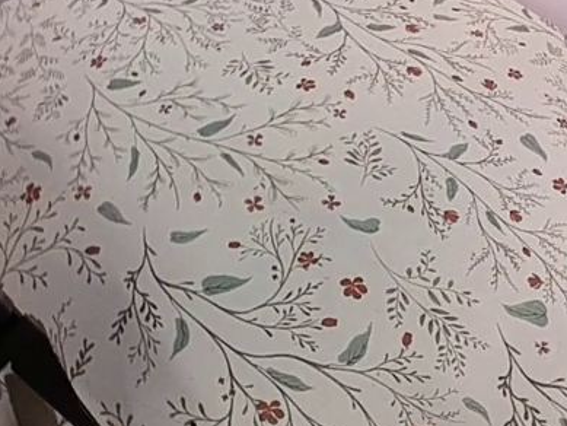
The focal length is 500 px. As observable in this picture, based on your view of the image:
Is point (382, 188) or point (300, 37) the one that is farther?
point (300, 37)

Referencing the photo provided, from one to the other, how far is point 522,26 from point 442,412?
17.52 inches

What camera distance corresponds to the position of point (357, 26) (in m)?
0.485

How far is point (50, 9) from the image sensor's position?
0.519 meters

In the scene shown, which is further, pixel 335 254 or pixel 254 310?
pixel 335 254

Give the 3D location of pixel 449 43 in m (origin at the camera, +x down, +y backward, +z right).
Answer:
(-0.174, -0.472, 0.170)

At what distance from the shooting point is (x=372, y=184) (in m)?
0.365

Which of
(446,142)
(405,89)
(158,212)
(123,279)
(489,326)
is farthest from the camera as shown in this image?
(405,89)

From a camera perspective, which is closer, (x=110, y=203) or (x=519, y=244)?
(x=519, y=244)

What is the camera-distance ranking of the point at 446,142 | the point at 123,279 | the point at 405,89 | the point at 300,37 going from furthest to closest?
1. the point at 300,37
2. the point at 405,89
3. the point at 446,142
4. the point at 123,279

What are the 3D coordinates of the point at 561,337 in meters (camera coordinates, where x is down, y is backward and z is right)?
(0.085, -0.290, 0.185)

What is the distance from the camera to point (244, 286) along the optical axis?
316 mm

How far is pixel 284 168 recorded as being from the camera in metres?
0.373

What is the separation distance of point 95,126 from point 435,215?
0.286 meters

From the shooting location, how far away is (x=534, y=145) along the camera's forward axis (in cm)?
39.0

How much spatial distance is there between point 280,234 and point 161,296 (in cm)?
9.1

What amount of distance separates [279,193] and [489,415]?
208 mm

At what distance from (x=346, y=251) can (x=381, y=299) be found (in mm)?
42

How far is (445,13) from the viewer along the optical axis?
50.6cm

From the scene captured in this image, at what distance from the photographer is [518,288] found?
31.3cm

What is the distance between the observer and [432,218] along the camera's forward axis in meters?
0.347

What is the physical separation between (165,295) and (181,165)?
10.9 cm

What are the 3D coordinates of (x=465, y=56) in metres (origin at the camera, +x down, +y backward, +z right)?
(-0.157, -0.461, 0.183)
